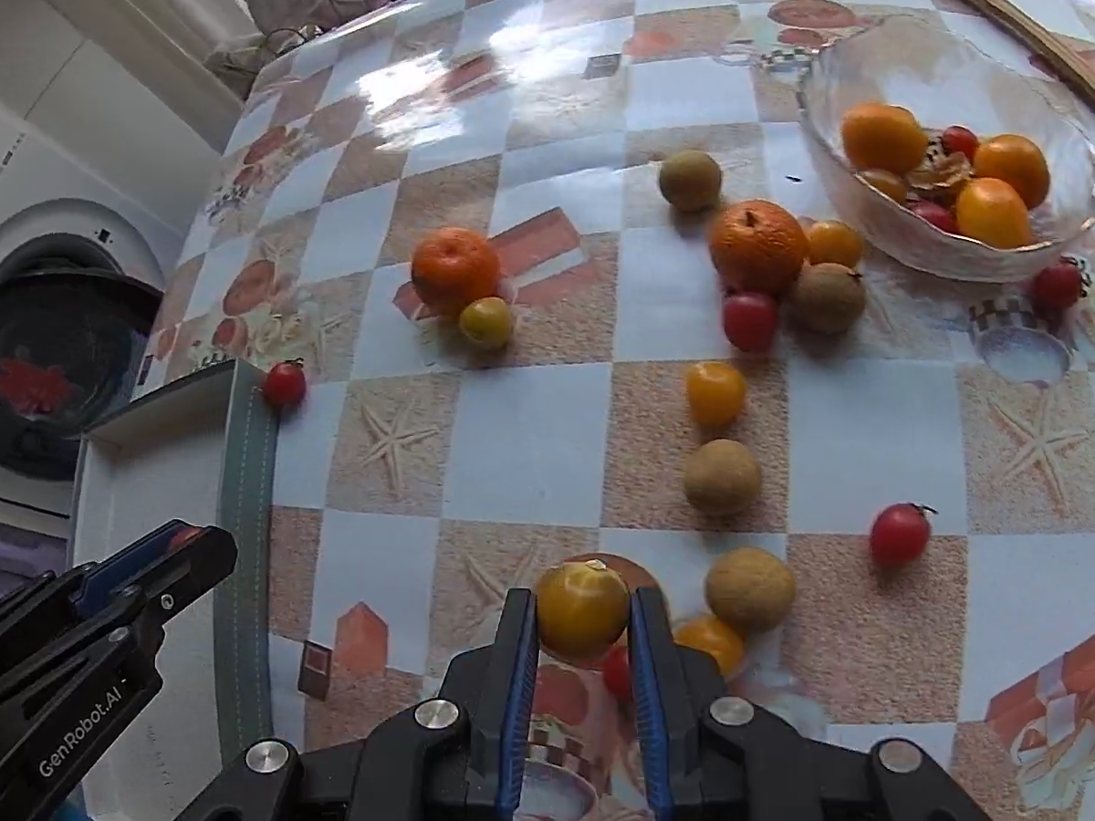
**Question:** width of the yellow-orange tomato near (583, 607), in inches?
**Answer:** Looks like 0.7 inches.

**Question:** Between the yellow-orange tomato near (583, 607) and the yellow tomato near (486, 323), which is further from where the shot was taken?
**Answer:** The yellow tomato, it's more distant.

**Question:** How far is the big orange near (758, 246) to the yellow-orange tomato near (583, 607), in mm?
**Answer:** Estimated: 138 millimetres.

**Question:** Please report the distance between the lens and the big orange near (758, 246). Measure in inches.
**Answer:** Looks like 6.9 inches.

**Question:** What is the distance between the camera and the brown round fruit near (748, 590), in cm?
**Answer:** Maybe 15.6 centimetres.

